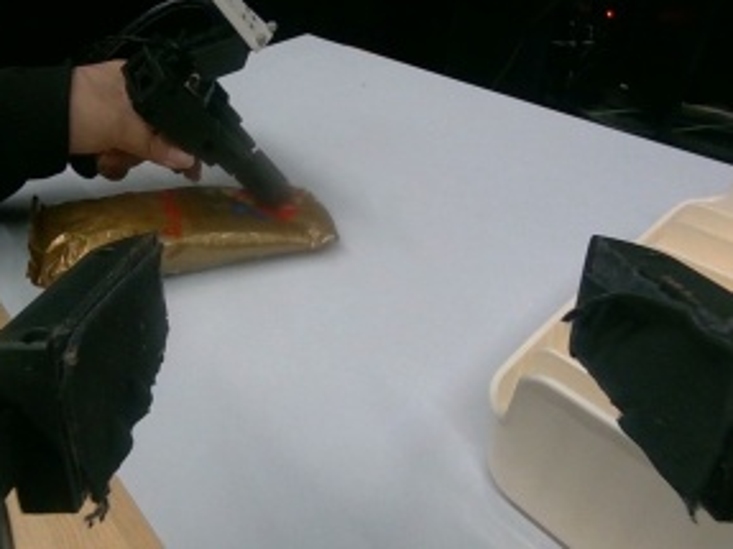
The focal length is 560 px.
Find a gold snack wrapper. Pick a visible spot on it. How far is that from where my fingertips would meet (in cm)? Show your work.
Where the fingertips would meet: pixel (357, 274), depth ≈ 11.2 cm
Gold snack wrapper: pixel (218, 231), depth ≈ 35.5 cm
Ahead = object depth − fingertip depth = 35.5 − 11.2 = 24.3 cm
Right of the fingertips ≈ -6.9 cm
Down from the fingertips ≈ -1.3 cm
Straight-line distance = √(ahead² + right² + down²) = √(24.3² + (-6.9)² + (-1.3)²) = 25.3 cm
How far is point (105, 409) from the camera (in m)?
0.074
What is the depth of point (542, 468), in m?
0.198
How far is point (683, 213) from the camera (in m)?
0.310
